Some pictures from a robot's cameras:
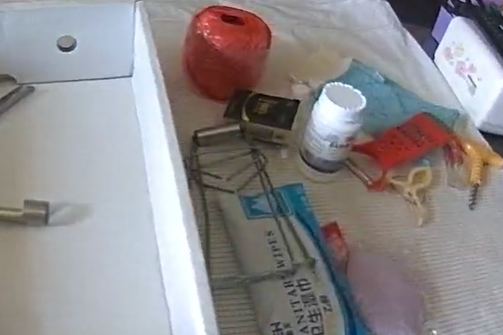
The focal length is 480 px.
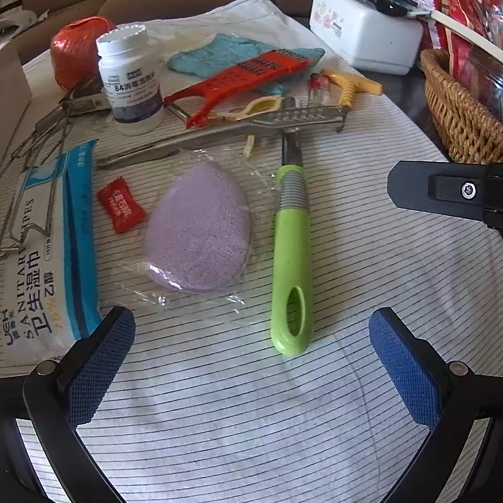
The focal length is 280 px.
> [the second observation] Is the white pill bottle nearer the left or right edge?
Left
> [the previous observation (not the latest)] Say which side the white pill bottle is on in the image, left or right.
Right
